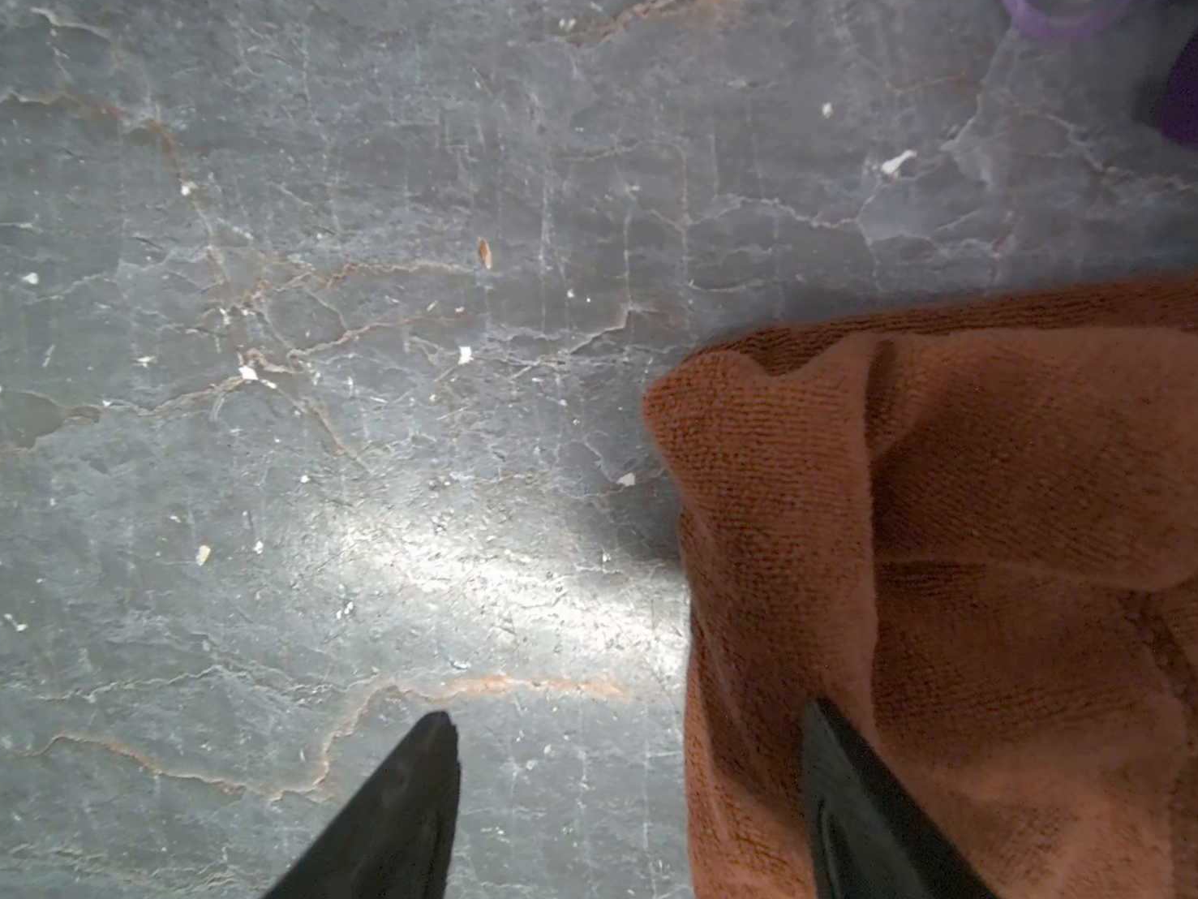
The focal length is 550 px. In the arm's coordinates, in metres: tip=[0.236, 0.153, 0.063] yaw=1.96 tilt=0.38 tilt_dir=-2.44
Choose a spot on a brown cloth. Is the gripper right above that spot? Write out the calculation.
Brown cloth: at (1028, 530)
Where the gripper would land: (652, 632)
Gap right in the picture ≈ 0.068 m
Gap up in the picture ≈ 0.039 m
Picture right, in the arm's axes = (cos(yaw), sin(yaw)) = (cos(1.96), sin(1.96)) = (-0.379, 0.925)
Picture up, in the arm's axes = (-sin(yaw), cos(yaw)) = (-0.925, -0.379)
Move = gap right · picture right + gap up · picture up = 0.068 · (-0.379, 0.925) + 0.039 · (-0.925, -0.379) = (-0.062, 0.048) m
Target = tip + move = (0.236, 0.153) + (-0.062, 0.048) = (0.174, 0.201) m
Length of the move = √((-0.062)² + 0.048²) = 0.078 m
Lined up (within 0.02 m)? 0.078 ≥ 0.02, so no
